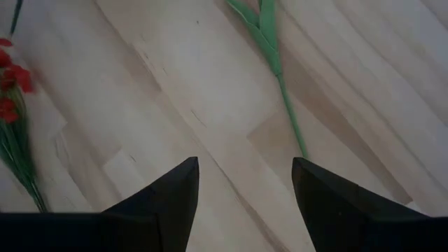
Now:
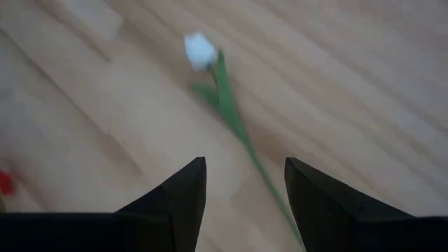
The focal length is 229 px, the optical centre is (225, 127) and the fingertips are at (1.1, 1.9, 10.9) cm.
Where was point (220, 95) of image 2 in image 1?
[261, 19]
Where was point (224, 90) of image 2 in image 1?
[267, 13]
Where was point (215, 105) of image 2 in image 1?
[253, 30]
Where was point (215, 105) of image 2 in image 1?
[254, 30]
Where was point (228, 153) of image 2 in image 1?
[256, 86]
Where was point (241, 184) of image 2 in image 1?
[263, 122]
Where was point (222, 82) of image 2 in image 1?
[267, 4]
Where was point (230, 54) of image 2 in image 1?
out of view
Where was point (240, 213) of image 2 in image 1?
[256, 151]
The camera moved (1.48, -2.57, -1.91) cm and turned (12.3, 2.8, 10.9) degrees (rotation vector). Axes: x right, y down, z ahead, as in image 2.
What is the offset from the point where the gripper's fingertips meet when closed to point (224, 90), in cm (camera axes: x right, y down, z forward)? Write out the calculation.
Same point in image 1: (267, 13)
Lens distortion: small
Corrected for the turn = (267, 13) rotated by (-12.3, -2.8, -10.9) degrees = (237, 65)
Shift in y = 65 − 90 = -25 px
Pixels from centre = 65 − 127 = -62 px
Depth = (focal length × move down − pixels from centre × move ahead) / shift = (229 × (-2.57) − (-62) × (-1.91)) / (-25) = (-588.53 − 118.42) / (-25) = -706.95 / (-25) = 28.3 cm
Right of the camera = (x − centre x) × depth / focal length = (224 − 225) × 28.3 / 229 = -0.1 cm
Down from the camera = (y − centre y) × depth / focal length = (90 − 127) × 28.3 / 229 = -4.6 cm
From the fingertips = (right, down, depth) − fingertips = (-0.1, -4.6, 28.3) − (1.1, 1.9, 10.9) = (-1.2, -6.5, 17.4) cm
Between the fingers? no
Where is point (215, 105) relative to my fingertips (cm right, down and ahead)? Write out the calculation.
Same point in image 1: (254, 30)
Lens distortion: small
Corrected for the turn = (254, 30) rotated by (-12.3, -2.8, -10.9) degrees = (228, 81)
Shift in y = 81 − 105 = -24 px
Pixels from centre = 81 − 127 = -46 px
Depth = (focal length × move down − pixels from centre × move ahead) / shift = (229 × (-2.57) − (-46) × (-1.91)) / (-24) = (-588.53 − 87.86) / (-24) = -676.39 / (-24) = 28.2 cm
Right of the camera = (x − centre x) × depth / focal length = (215 − 225) × 28.2 / 229 = -1.2 cm
Down from the camera = (y − centre y) × depth / focal length = (105 − 127) × 28.2 / 229 = -2.7 cm
From the fingertips = (right, down, depth) − fingertips = (-1.2, -2.7, 28.2) − (1.1, 1.9, 10.9) = (-2.3, -4.6, 17.3) cm
Between the fingers? no
